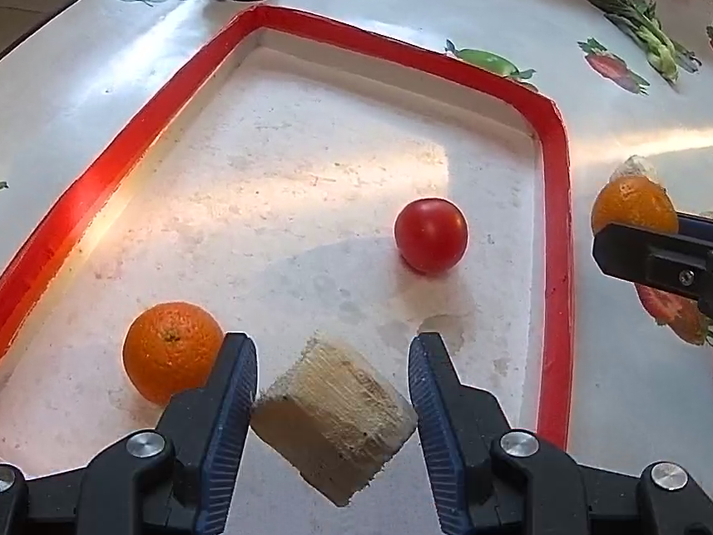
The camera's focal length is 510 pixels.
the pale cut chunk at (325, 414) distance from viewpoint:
4.0 in
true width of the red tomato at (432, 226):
1.2 in
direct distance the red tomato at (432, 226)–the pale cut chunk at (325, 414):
4.9 in
